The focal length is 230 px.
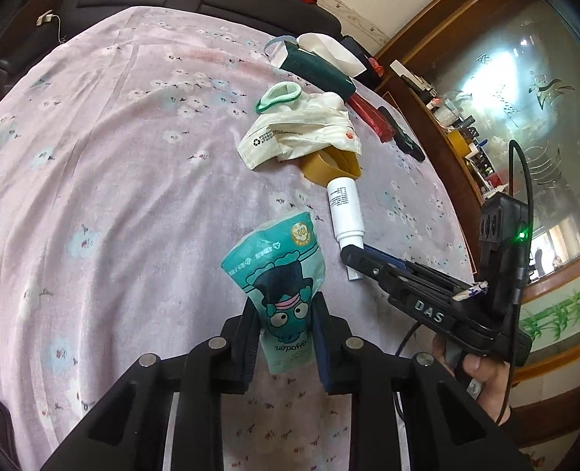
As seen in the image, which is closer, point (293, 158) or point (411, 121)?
point (293, 158)

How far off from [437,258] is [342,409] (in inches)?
12.09

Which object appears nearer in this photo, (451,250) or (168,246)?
(168,246)

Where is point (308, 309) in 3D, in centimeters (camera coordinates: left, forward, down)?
(-0.8, 10.3, 3.4)

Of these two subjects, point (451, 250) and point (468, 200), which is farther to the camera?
point (468, 200)

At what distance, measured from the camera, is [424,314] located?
0.400 feet

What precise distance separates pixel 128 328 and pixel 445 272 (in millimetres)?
444

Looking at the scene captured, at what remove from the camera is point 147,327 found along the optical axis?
0.109 metres

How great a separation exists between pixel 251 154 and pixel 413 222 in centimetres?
27.5

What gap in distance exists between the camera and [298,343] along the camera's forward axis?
0.105m

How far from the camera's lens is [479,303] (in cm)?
11.4

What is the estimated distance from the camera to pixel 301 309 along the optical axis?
101 millimetres

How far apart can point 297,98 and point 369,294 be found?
22.7cm

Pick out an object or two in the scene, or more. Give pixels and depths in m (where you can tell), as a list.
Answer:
- yellow tub [333, 167]
- teal wipes packet [280, 273]: 0.095 m
- wooden cabinet [477, 99]
- green ring [278, 96]
- pink flowered cloth [117, 175]: 0.133 m
- crumpled white plastic bag [298, 137]: 0.208 m

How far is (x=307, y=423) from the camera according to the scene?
12.9 centimetres

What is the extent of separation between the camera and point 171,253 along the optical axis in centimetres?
13.6

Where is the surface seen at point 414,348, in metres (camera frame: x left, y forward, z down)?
(-0.147, 0.222, 0.132)

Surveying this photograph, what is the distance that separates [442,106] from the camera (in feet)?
2.372
